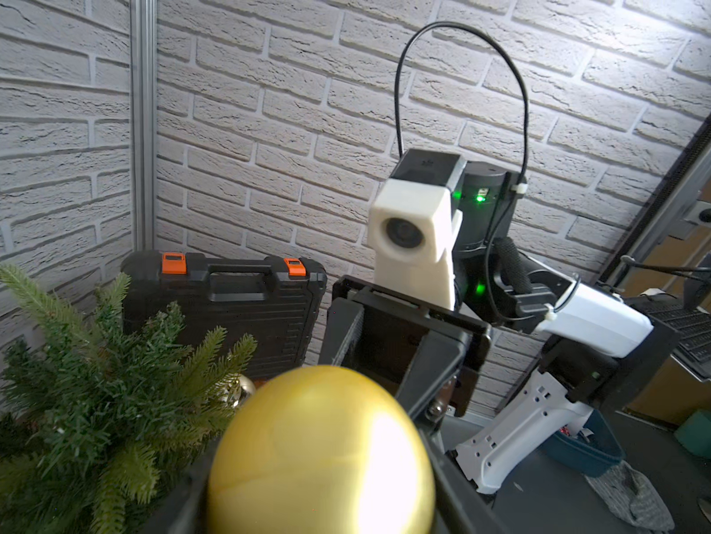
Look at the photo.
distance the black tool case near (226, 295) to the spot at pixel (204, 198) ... 0.270 m
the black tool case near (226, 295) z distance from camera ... 0.552 m
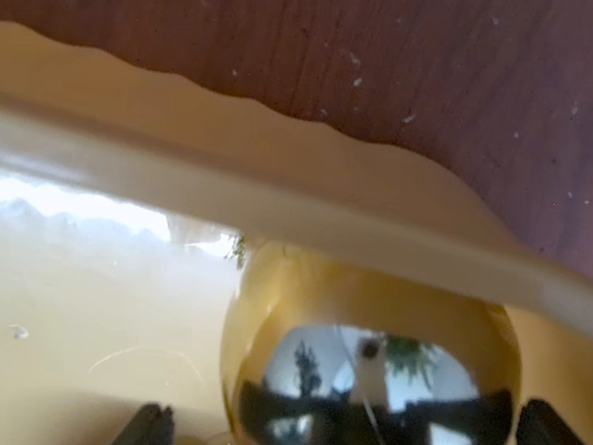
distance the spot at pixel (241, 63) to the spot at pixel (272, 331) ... 0.055 m
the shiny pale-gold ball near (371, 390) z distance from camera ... 0.086 m
